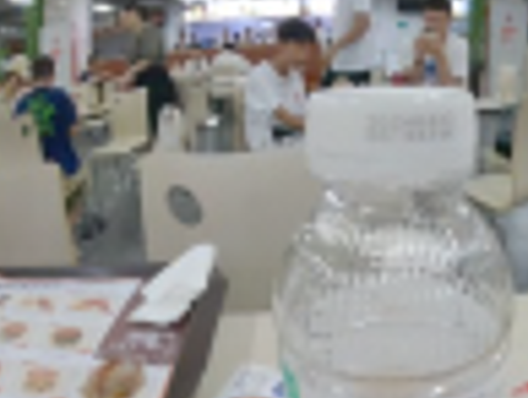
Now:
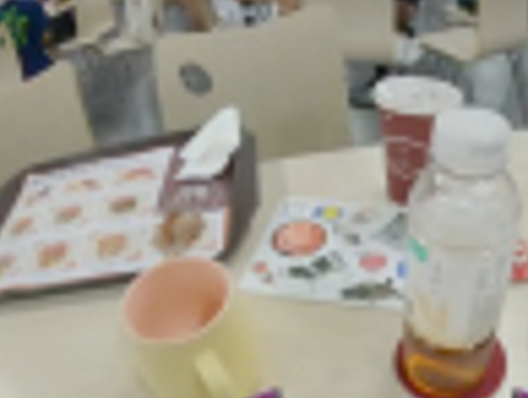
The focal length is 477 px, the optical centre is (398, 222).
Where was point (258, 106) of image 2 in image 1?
[249, 247]
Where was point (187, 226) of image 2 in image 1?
[123, 379]
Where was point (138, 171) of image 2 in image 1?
[95, 301]
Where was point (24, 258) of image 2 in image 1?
out of view
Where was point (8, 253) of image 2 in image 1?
out of view
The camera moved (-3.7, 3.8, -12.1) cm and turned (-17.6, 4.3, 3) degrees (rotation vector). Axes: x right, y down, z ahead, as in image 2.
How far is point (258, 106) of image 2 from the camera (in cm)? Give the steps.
Same point in image 1: (249, 247)
Lens distortion: too large to triangulate
Estimated depth ≈ 82.2 cm
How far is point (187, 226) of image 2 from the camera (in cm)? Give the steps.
Same point in image 1: (123, 379)
Lens distortion: too large to triangulate
Estimated depth ≈ 48.9 cm
